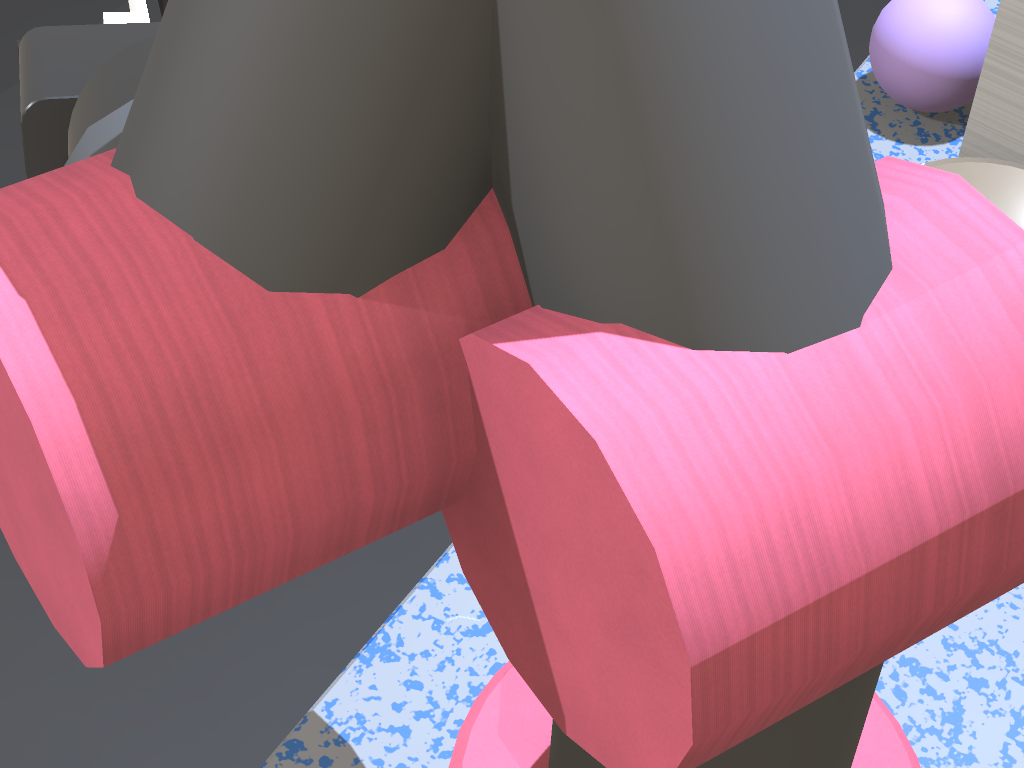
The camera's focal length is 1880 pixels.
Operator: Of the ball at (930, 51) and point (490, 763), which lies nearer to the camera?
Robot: point (490, 763)
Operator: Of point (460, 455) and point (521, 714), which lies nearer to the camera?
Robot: point (460, 455)
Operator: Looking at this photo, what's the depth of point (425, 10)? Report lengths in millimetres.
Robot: 364
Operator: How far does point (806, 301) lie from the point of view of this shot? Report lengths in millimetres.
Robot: 378
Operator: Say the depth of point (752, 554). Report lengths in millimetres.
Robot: 366
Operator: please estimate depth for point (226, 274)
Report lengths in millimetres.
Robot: 382
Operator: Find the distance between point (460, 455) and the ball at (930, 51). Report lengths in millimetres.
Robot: 424
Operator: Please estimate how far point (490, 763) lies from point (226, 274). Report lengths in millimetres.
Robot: 208
